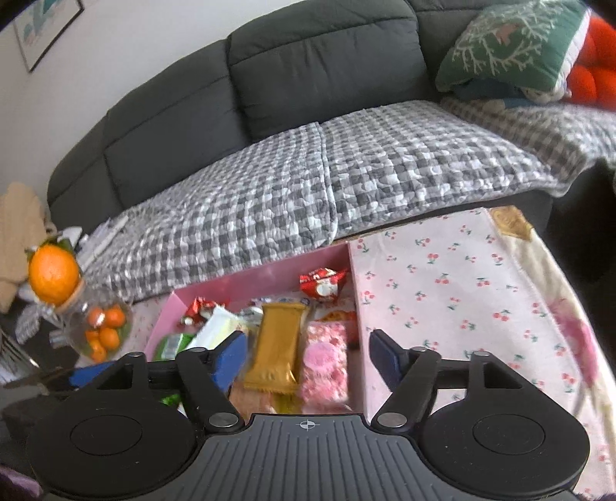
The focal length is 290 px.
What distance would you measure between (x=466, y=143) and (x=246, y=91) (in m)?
0.657

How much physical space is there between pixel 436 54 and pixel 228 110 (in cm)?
64.6

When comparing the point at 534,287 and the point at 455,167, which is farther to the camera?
the point at 455,167

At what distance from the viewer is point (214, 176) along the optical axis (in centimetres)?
67.0

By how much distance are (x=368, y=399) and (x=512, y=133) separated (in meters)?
0.519

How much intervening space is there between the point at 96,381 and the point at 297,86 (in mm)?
806

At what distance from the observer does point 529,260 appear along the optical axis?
0.242m

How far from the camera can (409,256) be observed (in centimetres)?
31.8

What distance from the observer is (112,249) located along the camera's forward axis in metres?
0.619

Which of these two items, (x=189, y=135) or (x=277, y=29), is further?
(x=189, y=135)

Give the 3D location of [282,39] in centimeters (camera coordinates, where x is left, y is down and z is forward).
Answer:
(7.8, -66.7, 64.9)

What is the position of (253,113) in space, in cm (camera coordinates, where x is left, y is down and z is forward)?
(16.4, -44.9, 75.4)

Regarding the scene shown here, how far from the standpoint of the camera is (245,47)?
0.690 metres

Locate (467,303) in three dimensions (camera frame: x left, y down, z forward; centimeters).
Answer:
(-15.1, 3.6, 24.2)

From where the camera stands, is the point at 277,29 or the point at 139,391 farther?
the point at 277,29

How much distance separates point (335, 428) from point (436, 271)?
26.8 centimetres

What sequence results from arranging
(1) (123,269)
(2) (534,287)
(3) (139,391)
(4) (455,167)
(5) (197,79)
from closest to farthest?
(3) (139,391), (2) (534,287), (4) (455,167), (1) (123,269), (5) (197,79)

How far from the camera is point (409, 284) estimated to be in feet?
0.949

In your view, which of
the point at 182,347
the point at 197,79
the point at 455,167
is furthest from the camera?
the point at 197,79

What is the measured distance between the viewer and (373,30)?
0.591 m

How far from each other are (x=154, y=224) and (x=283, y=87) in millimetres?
505

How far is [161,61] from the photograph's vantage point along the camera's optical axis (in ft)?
2.637

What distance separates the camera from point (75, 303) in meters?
0.350
